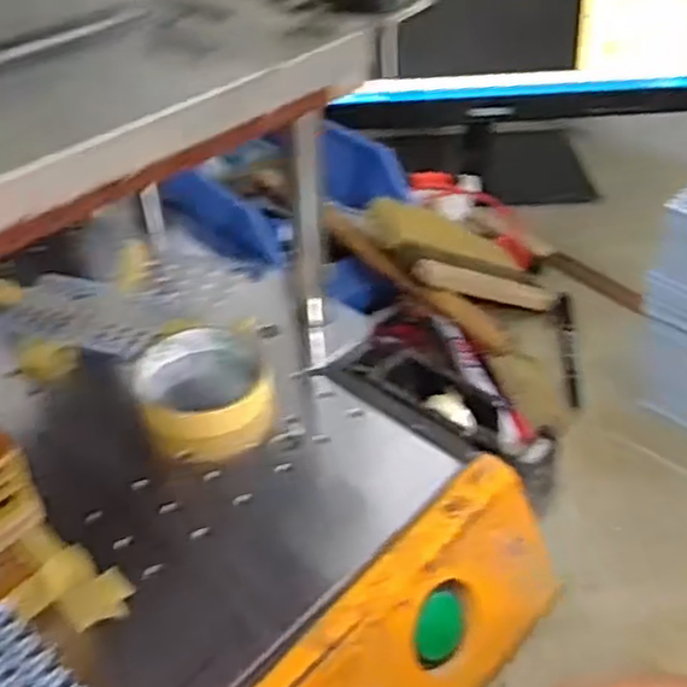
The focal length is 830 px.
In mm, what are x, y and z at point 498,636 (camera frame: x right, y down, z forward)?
(84, 159, 453)

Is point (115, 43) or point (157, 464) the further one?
point (157, 464)

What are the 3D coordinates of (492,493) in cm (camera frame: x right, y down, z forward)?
(8.2, 8.2, 45.6)

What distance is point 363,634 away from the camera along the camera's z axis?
403 millimetres

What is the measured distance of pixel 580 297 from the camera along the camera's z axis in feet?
2.36

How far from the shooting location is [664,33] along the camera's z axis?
76.2 cm

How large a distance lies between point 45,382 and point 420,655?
0.28m

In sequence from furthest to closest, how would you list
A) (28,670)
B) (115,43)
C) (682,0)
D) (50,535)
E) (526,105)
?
1. (526,105)
2. (682,0)
3. (50,535)
4. (115,43)
5. (28,670)

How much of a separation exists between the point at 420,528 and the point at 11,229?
260mm

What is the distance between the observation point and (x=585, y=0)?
0.76 meters

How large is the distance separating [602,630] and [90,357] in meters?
0.36

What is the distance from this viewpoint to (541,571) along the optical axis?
1.559 feet

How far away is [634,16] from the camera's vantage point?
29.73 inches

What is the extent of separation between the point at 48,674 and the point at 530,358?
0.46m

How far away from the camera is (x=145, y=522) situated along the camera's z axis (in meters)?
0.45

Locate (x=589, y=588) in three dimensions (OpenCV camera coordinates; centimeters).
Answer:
(14.9, 14.8, 50.1)

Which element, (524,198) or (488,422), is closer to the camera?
(488,422)

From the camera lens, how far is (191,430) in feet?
1.62

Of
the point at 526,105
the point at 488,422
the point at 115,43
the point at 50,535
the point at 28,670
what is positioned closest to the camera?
the point at 28,670

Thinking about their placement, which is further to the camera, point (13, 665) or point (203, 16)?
point (203, 16)

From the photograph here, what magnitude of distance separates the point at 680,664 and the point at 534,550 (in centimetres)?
9.7

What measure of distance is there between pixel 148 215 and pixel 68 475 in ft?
0.86

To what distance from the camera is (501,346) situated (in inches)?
22.90
